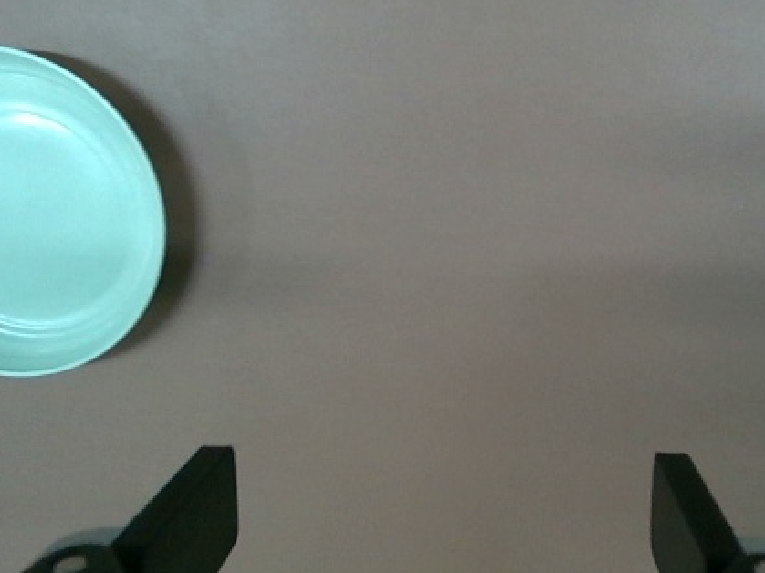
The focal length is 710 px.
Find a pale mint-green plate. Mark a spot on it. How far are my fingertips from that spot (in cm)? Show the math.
Where the fingertips would meet: pixel (445, 492), depth ≈ 16.4 cm
Pale mint-green plate: pixel (31, 203), depth ≈ 43.0 cm
Forward = object depth - fingertip depth = 43.0 - 16.4 = 26.6 cm
Right of the fingertips ≈ -27.0 cm
Down from the fingertips ≈ -7.5 cm
Distance = √(forward² + right² + down²) = √(26.6² + (-27.0)² + (-7.5)²) = 38.6 cm
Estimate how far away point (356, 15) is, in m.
0.409
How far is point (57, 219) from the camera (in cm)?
43.2
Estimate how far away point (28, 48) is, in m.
0.415
